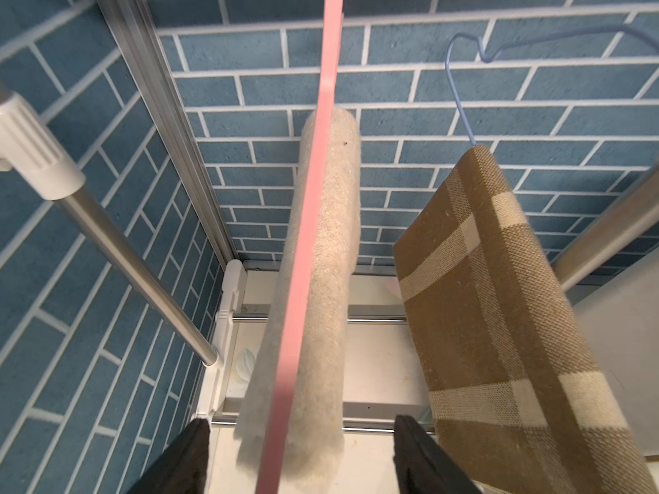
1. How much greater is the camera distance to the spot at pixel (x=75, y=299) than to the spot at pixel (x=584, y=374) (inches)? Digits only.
1.8
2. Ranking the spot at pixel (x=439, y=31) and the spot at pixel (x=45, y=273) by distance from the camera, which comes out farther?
spot at pixel (x=439, y=31)
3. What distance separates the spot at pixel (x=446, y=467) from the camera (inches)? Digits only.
2.7
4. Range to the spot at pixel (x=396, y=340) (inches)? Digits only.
19.1
